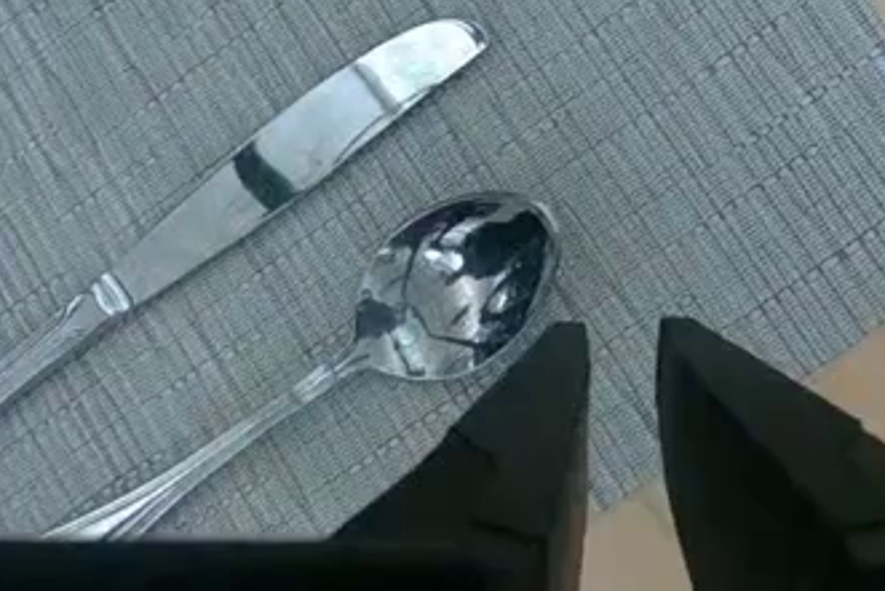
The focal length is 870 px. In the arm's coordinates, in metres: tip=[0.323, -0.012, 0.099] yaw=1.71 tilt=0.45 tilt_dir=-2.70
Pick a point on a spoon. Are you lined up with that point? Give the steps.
Spoon: pixel (450, 282)
Where the gripper would land: (639, 313)
Gap right in the image ≈ -0.044 m
Gap up in the image ≈ 0.007 m
Image right, in the arm's axes = (cos(yaw), sin(yaw)) = (cos(1.71), sin(1.71)) = (-0.139, 0.990)
Image up, in the arm's axes = (-sin(yaw), cos(yaw)) = (-0.990, -0.139)
Move = gap right × image right + gap up × image up = -0.044 × (-0.139, 0.990) + 0.007 × (-0.990, -0.139) = (-0.001, -0.045) m
Target = tip + move = (0.323, -0.012) + (-0.001, -0.045) = (0.322, -0.057) m
Distance to move = √((-0.001)² + (-0.045)²) = 0.045 m
Lined up (within 0.02 m)? 0.045 ≥ 0.02, so no
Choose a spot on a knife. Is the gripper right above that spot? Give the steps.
Knife: pixel (209, 228)
Where the gripper would land: (639, 313)
Gap right in the image ≈ -0.108 m
Gap up in the image ≈ 0.021 m
Image right, in the arm's axes = (cos(yaw), sin(yaw)) = (cos(1.71), sin(1.71)) = (-0.139, 0.990)
Image up, in the arm's axes = (-sin(yaw), cos(yaw)) = (-0.990, -0.139)
Move = gap right × image right + gap up × image up = -0.108 × (-0.139, 0.990) + 0.021 × (-0.990, -0.139) = (-0.006, -0.110) m
Target = tip + move = (0.323, -0.012) + (-0.006, -0.110) = (0.317, -0.122) m
Distance to move = √((-0.006)² + (-0.110)²) = 0.110 m
Lined up (within 0.02 m)? 0.110 ≥ 0.02, so no
